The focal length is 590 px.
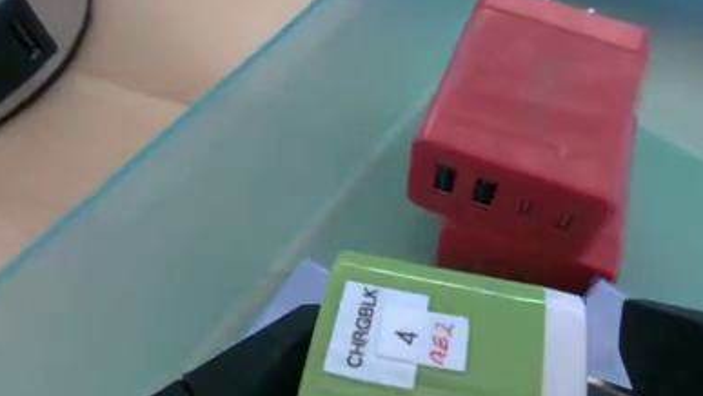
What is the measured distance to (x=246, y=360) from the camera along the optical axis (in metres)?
0.082

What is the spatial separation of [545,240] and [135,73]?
0.152m

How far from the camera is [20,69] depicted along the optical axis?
197 mm

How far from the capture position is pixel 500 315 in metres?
0.084

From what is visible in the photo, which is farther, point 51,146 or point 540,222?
point 51,146

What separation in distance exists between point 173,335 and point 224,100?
0.082m

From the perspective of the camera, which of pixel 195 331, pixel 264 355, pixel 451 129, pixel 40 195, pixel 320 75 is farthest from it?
pixel 320 75

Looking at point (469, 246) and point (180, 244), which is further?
point (180, 244)

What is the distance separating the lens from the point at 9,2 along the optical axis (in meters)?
0.186

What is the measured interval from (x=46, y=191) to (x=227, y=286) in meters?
0.064

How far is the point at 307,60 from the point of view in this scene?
8.50 inches

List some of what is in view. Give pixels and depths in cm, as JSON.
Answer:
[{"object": "green tray", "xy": [173, 195], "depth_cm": 18.6}, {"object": "green charger", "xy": [436, 387], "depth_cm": 7.7}]

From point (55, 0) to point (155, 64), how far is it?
0.110ft

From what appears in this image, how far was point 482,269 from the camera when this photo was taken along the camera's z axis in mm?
149

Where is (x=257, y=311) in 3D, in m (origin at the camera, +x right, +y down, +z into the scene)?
(-0.025, 0.031, 0.165)

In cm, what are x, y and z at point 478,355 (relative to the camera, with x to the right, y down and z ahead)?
(1.8, 2.2, 8.0)

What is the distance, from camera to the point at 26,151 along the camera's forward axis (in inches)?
7.70

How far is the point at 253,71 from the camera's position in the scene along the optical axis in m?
0.213
